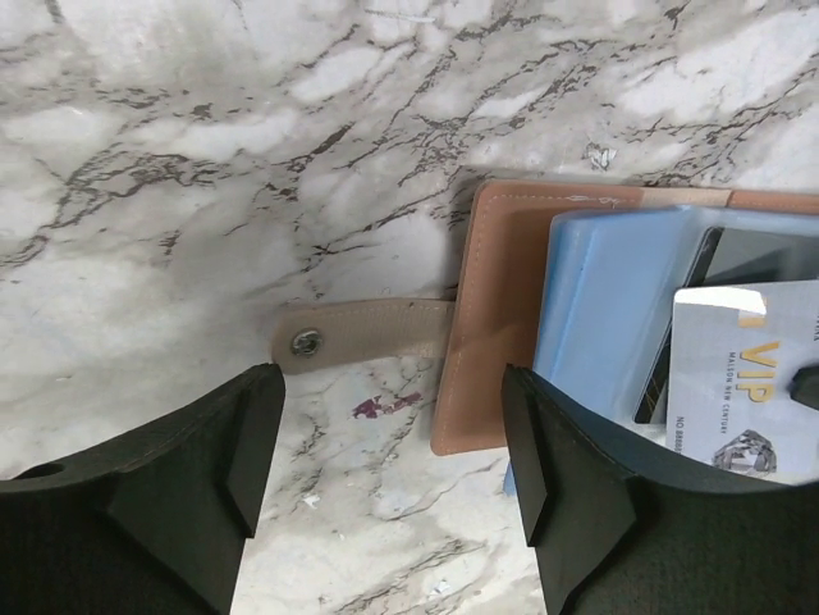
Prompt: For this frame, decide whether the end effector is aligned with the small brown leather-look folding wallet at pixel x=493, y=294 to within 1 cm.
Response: No.

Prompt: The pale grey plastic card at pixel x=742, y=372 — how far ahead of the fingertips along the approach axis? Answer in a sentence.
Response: The along-axis distance from the fingertips to the pale grey plastic card at pixel x=742, y=372 works out to 22 mm.

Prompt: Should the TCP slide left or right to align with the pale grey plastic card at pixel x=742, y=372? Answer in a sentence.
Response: To line up with the pale grey plastic card at pixel x=742, y=372, the gripper must shift right.

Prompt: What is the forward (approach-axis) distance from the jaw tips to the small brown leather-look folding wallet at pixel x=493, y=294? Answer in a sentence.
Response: For the fingertips to be even with the small brown leather-look folding wallet at pixel x=493, y=294, the arm must advance 31 mm.

